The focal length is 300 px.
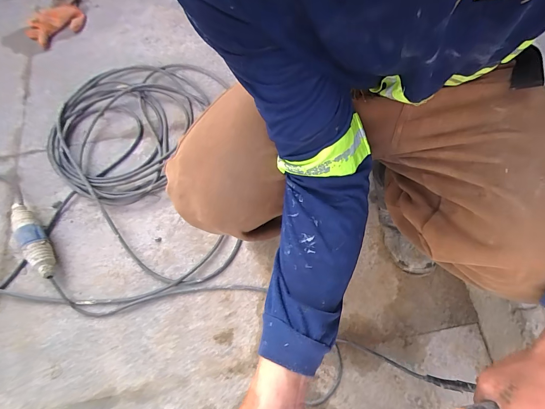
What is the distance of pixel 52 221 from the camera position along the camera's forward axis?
29.43 inches

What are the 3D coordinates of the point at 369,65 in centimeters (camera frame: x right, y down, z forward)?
(8.7, -12.3, 26.8)

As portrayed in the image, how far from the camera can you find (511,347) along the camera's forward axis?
1.613 feet

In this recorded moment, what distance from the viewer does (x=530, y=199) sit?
268mm

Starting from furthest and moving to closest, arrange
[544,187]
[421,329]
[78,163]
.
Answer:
[78,163] > [421,329] > [544,187]

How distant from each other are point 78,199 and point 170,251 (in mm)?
266

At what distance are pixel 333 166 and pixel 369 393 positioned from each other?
0.478 metres

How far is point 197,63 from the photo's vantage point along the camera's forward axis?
88.1 centimetres

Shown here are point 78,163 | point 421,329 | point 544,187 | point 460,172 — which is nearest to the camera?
point 544,187

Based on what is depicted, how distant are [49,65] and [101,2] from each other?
266mm

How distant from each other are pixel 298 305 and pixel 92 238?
63.7cm

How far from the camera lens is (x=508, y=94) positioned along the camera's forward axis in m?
0.349

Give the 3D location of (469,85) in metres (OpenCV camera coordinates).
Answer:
(0.249, -0.150, 0.369)

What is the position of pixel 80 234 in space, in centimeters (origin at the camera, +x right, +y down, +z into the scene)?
(-43.9, 7.0, 74.1)

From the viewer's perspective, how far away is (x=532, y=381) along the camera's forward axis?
0.238 metres

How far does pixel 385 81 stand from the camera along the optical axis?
1.239 ft

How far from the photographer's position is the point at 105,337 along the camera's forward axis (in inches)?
25.52

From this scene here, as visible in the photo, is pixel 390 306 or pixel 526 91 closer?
pixel 526 91

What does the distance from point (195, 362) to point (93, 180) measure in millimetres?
473

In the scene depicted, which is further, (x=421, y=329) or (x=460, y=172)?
(x=421, y=329)

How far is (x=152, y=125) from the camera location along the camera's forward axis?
0.817m

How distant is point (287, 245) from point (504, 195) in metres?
0.220

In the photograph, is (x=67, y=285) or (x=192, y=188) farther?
(x=67, y=285)
